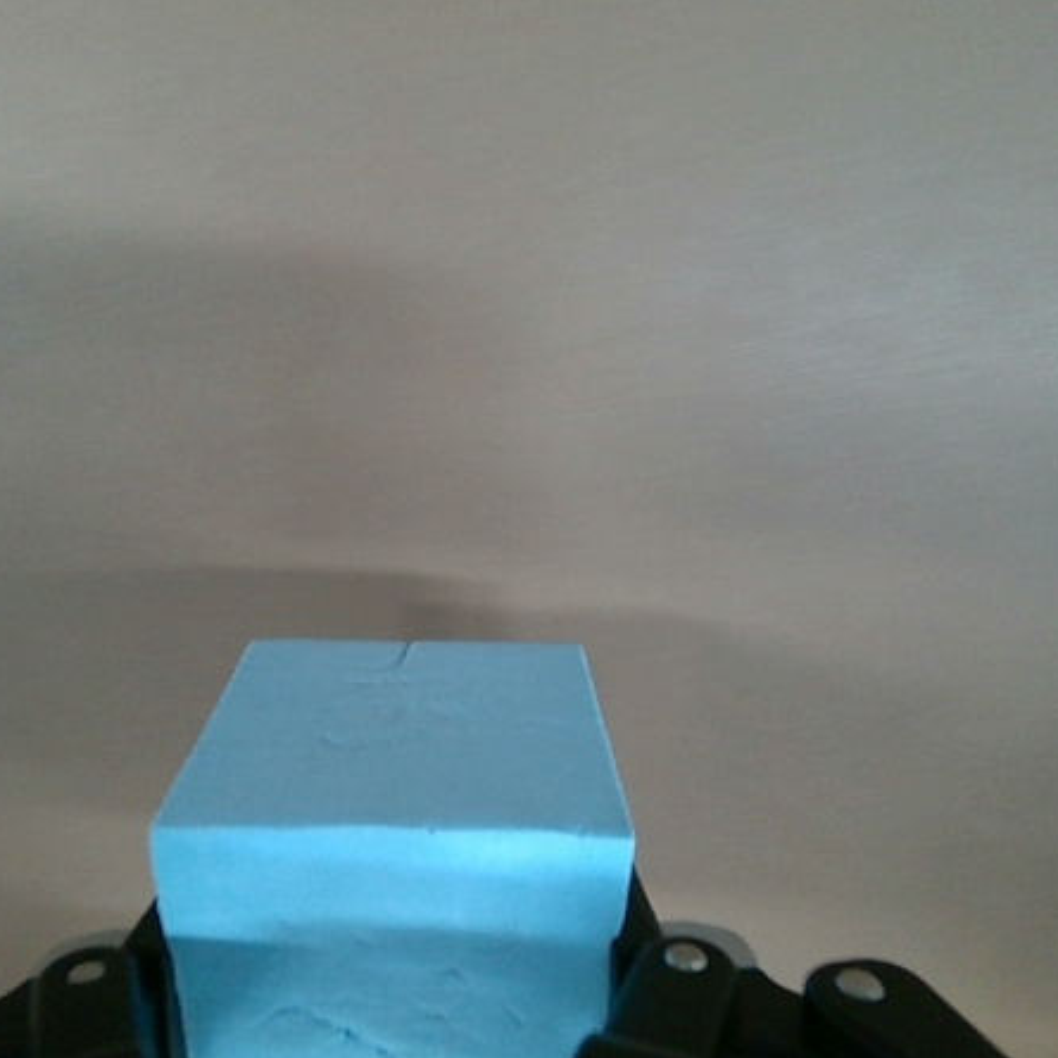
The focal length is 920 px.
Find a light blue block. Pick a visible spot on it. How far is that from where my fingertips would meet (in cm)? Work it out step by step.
Where the fingertips would meet: at (408, 869), depth ≈ 16.4 cm
Light blue block: at (393, 833), depth ≈ 11.4 cm
Ahead = object depth − fingertip depth = 11.4 − 16.4 = -5.0 cm
Right of the fingertips ≈ 0.1 cm
Down from the fingertips ≈ -2.3 cm
Total distance = √(ahead² + right² + down²) = √((-5.0)² + 0.1² + (-2.3)²) = 5.5 cm
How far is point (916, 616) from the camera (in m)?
0.22
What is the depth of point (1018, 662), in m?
0.22
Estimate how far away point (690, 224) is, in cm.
19.6
